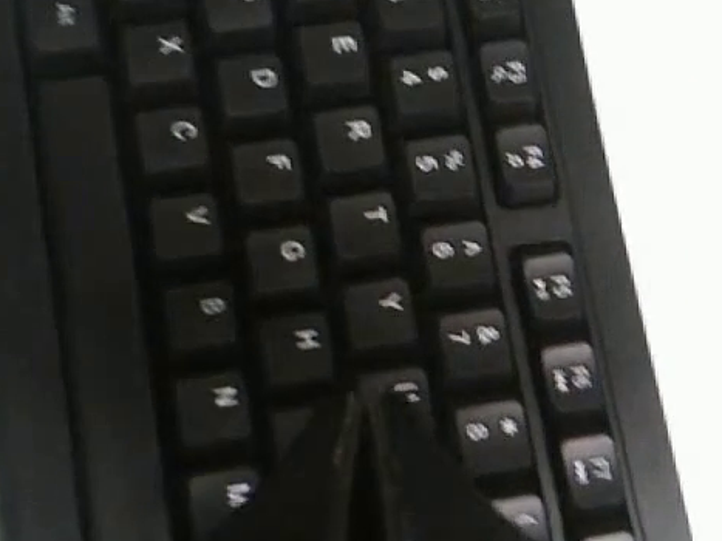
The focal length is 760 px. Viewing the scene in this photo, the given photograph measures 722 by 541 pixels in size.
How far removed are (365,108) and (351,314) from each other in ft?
0.151

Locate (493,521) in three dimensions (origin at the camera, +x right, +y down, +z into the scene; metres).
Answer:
(0.013, 0.025, 0.077)

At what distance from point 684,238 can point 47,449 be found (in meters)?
0.151

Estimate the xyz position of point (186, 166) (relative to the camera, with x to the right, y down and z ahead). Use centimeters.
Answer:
(-3.8, -2.3, 16.5)

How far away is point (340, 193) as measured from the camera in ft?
0.553

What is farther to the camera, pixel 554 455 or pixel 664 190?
pixel 664 190

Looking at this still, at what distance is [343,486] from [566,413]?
89 millimetres

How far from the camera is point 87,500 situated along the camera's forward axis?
0.156m

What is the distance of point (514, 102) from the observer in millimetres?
172

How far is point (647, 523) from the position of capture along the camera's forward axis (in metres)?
0.163

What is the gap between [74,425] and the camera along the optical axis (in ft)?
0.519

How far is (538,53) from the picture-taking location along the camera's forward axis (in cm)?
17.6

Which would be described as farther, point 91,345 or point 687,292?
point 687,292

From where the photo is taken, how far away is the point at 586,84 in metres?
0.176

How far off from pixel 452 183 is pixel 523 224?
0.75 inches

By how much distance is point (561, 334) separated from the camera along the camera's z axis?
0.167 metres

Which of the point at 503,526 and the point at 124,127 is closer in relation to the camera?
the point at 503,526

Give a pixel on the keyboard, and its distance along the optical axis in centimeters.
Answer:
(275,166), 16.7 centimeters
